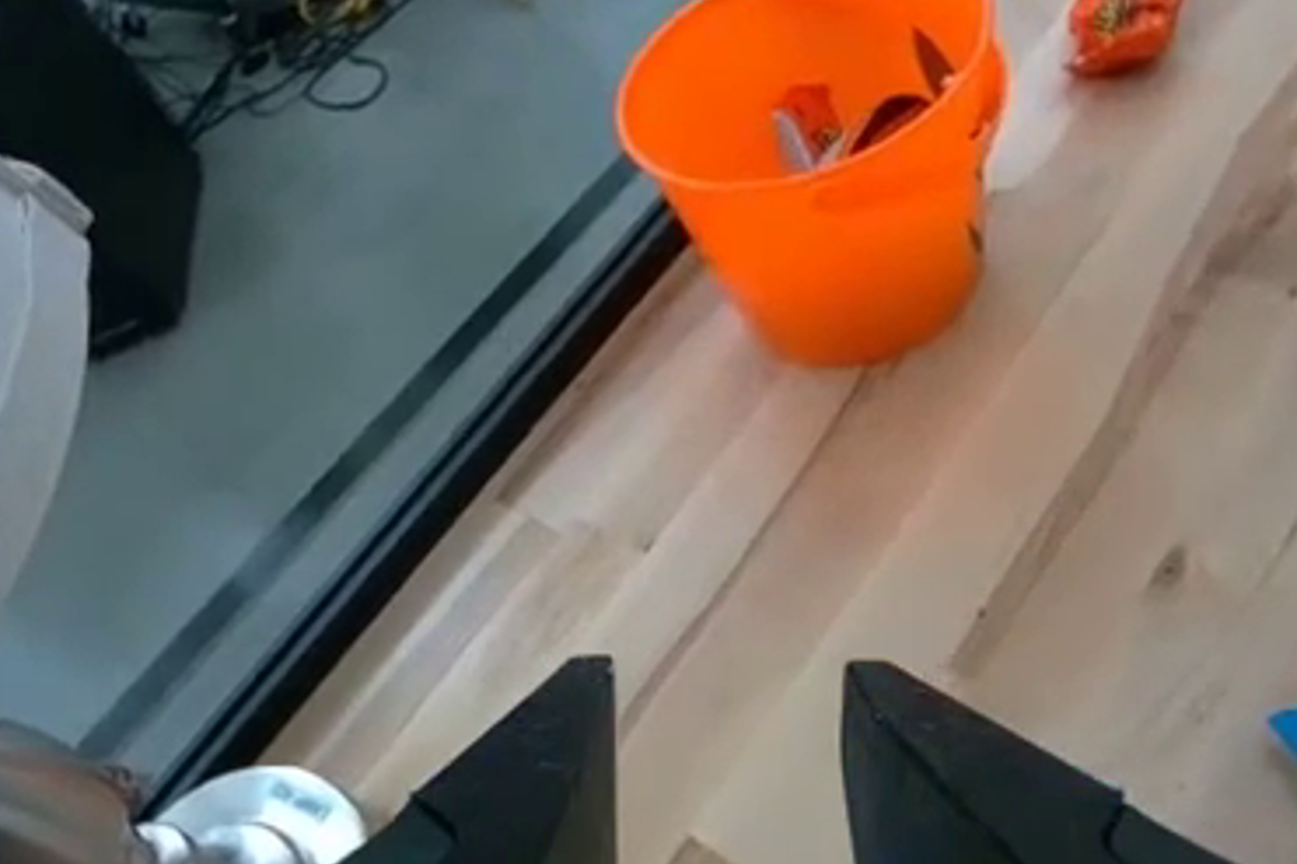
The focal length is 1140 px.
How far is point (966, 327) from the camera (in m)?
0.472
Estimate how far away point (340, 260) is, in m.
2.263
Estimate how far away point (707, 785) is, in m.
0.398
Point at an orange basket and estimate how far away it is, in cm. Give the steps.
Pixel: (840, 243)
Opposite edges: (700, 249), (994, 40)
Span in the image = sqrt((994 - 700)**2 + (249 - 40)**2) = 361 px
Actual span ~ 12.8 cm
Distance from the camera = focal length * actual span / span in the image = 1140 * 12.8 / 361 = 40.4 cm
